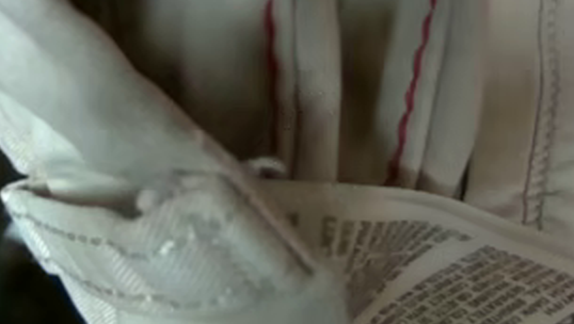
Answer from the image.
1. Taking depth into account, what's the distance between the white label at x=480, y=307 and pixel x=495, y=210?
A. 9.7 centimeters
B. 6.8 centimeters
A. 9.7 centimeters
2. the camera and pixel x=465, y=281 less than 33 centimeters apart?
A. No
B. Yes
B. Yes
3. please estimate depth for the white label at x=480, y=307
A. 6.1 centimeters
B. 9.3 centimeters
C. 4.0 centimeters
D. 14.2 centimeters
D. 14.2 centimeters
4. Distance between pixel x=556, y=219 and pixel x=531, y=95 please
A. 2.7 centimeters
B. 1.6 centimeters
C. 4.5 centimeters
C. 4.5 centimeters
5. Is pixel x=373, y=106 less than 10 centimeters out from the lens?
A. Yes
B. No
B. No
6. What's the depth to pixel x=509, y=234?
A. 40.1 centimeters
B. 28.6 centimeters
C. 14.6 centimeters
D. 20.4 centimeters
C. 14.6 centimeters
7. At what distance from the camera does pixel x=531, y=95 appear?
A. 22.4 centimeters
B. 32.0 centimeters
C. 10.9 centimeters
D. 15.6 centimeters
A. 22.4 centimeters
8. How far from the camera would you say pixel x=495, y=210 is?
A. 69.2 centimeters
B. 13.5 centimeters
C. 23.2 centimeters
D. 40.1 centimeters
C. 23.2 centimeters
